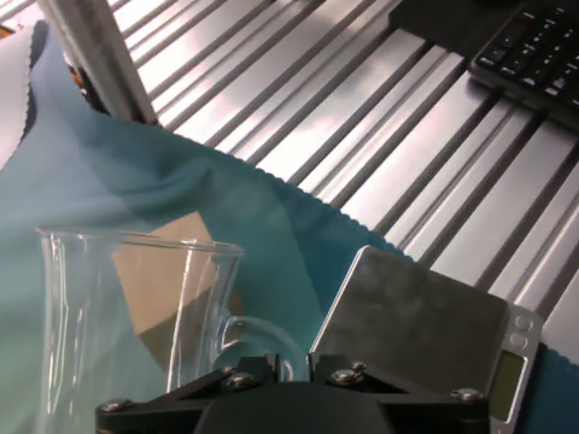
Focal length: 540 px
The nearer to the camera, of the surface at <310, 269> and the surface at <338, 118>, is the surface at <310, 269>.
Relative to the camera, the surface at <426, 105> sits at a depth of 465 millimetres.
The surface at <310, 269> lies at a distance from the surface at <249, 232> of about 55 millimetres.
Of the two, the surface at <238, 104> and the surface at <249, 232>, the farther is the surface at <238, 104>.
